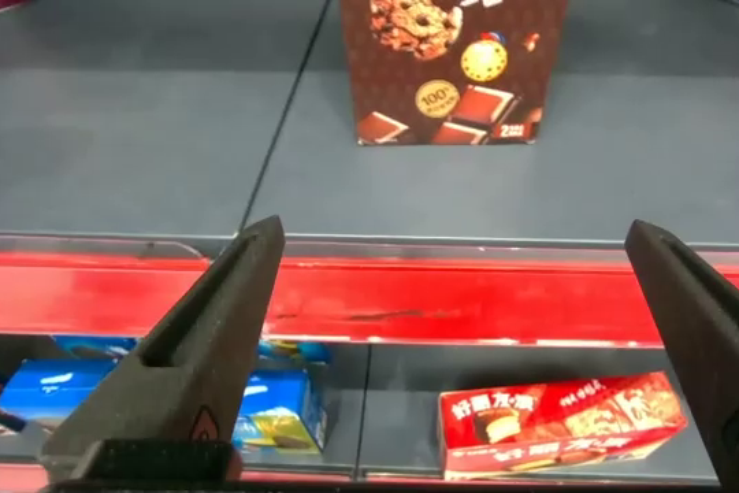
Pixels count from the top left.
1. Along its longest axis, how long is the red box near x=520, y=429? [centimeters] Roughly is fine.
Around 24 cm
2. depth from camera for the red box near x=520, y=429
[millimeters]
Around 432 mm
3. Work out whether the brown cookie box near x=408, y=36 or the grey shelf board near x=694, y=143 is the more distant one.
The grey shelf board
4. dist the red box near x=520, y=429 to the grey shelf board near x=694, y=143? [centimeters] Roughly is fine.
Around 31 cm
